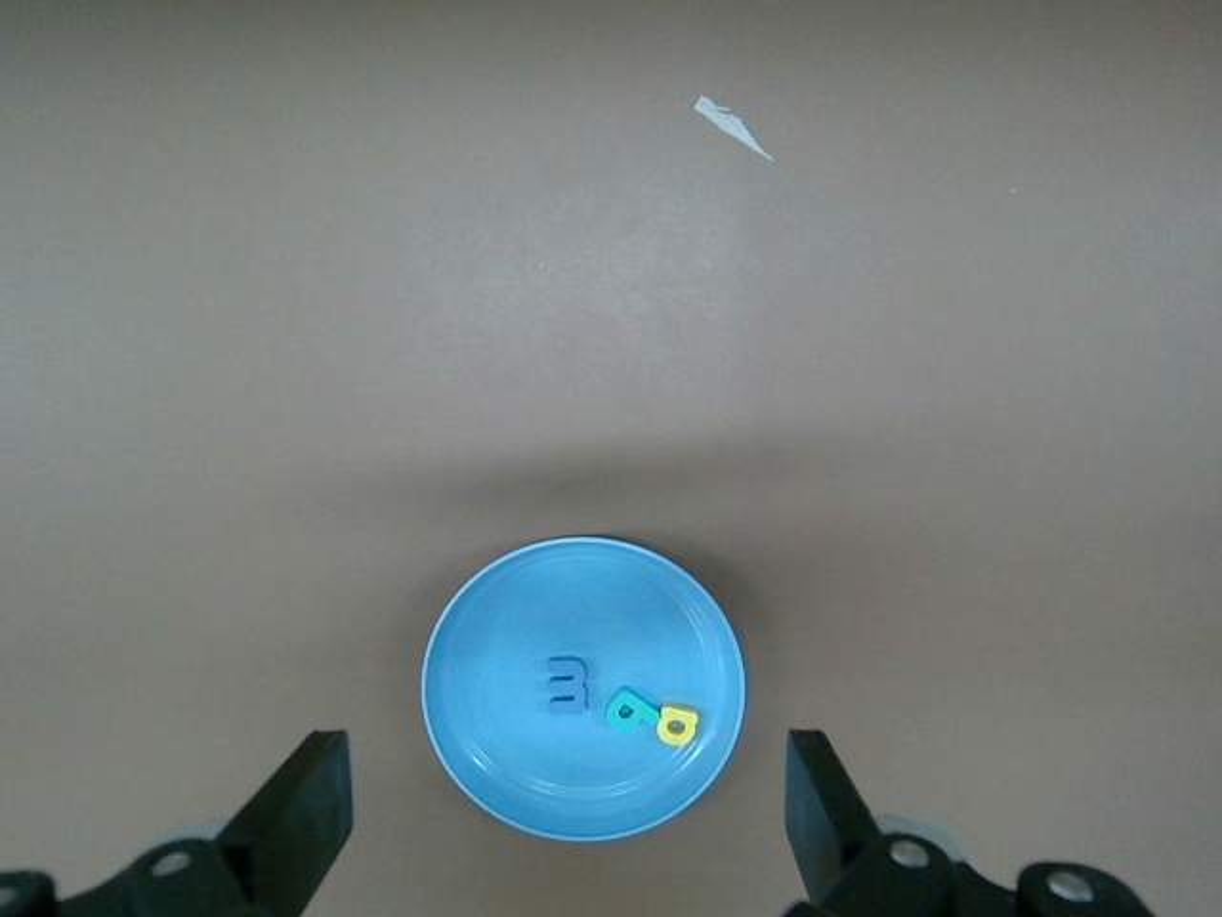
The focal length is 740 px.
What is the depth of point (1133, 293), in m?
0.440
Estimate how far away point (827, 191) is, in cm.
43.1
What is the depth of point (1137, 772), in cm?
48.6
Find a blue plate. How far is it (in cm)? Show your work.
Pixel: (583, 686)
Edges: (422, 688), (743, 688)
Span in pixels = 743 - 422 = 321 px
Physical span ~ 19.7 cm
Depth = focal length * physical span / span in pixels = 740 * 19.7 / 321 = 45.4 cm
